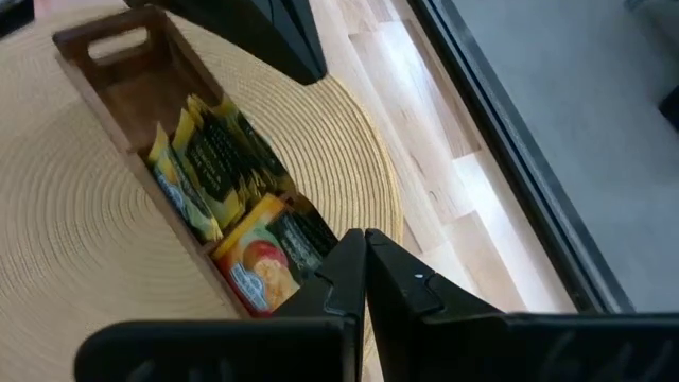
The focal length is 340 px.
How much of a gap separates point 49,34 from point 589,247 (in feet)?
6.02

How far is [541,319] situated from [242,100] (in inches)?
11.72

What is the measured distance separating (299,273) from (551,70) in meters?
2.09

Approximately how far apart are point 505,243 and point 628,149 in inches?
78.48

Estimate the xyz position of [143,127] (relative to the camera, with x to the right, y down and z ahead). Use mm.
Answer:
(-146, -45, 258)

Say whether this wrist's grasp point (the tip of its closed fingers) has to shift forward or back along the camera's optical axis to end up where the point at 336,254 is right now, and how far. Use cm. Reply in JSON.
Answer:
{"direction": "back", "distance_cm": 2.4}

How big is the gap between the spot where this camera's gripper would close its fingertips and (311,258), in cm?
8.7

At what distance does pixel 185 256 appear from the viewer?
0.25 metres

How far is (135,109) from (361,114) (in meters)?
0.19

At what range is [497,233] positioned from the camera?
329mm

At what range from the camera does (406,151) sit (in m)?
0.33

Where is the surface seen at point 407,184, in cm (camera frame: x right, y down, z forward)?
(6.5, -0.3, 32.0)

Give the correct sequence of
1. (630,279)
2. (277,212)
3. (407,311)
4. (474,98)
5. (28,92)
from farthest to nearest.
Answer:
(630,279), (474,98), (28,92), (277,212), (407,311)

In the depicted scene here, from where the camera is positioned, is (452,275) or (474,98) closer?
(452,275)

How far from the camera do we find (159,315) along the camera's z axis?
229mm

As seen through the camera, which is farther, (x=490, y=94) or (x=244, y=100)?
(x=490, y=94)

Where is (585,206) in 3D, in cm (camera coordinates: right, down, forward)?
(112.8, 8.6, 155.5)

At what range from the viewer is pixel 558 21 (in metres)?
1.97

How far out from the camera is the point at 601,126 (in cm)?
176.8

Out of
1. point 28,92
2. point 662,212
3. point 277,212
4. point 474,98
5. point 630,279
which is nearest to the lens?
point 277,212

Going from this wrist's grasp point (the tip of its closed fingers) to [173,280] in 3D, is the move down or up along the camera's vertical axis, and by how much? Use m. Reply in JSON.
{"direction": "down", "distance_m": 0.046}

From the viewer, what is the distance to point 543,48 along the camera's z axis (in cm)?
184.8

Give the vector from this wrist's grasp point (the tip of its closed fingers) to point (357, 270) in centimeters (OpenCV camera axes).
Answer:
(-0.6, 0.0, -3.3)

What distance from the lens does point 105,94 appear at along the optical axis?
25.4 cm

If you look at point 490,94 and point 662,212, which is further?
point 662,212

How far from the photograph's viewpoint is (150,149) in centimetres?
21.7

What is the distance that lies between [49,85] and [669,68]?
299.5 centimetres
